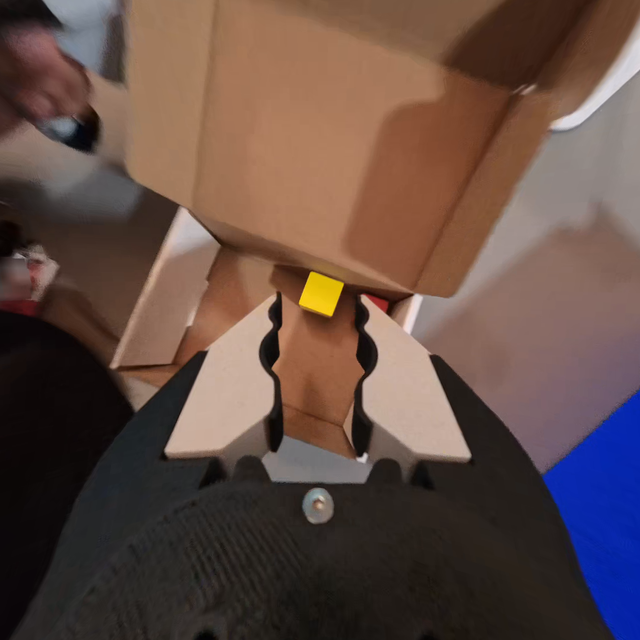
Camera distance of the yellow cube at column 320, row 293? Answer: About 188 millimeters from the camera.
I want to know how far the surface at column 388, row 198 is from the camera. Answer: About 145 millimeters.
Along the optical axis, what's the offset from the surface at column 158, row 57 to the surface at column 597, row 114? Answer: The surface at column 597, row 114 is farther by 116 millimeters.
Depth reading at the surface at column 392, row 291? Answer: Around 172 millimeters.
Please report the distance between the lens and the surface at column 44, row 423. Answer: 207 millimeters, roughly.
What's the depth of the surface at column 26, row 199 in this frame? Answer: Looks like 217 millimeters.
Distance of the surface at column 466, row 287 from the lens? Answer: Estimated at 219 millimeters.
